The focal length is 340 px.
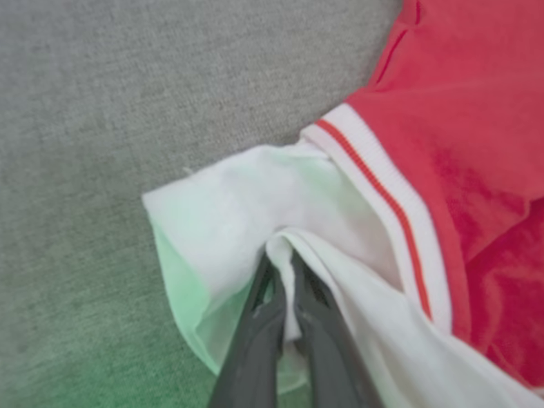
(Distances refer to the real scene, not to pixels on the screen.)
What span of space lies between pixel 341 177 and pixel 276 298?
0.04 m

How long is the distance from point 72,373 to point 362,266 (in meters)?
0.08

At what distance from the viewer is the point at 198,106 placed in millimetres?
110

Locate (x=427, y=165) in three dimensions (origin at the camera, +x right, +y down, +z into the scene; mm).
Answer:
(49, -12, 104)

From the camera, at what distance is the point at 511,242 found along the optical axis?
10.8 centimetres

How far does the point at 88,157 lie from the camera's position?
10.5cm

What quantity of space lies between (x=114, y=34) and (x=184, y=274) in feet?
0.28

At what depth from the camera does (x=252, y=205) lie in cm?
9.5

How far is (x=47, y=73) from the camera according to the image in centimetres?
11.1

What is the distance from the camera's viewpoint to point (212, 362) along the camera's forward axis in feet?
0.30

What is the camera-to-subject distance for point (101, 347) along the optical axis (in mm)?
93

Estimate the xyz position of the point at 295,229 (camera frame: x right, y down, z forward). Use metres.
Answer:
(0.007, 0.007, 0.096)

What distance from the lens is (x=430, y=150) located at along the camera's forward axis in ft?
0.34

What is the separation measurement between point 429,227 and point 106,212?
0.313 feet
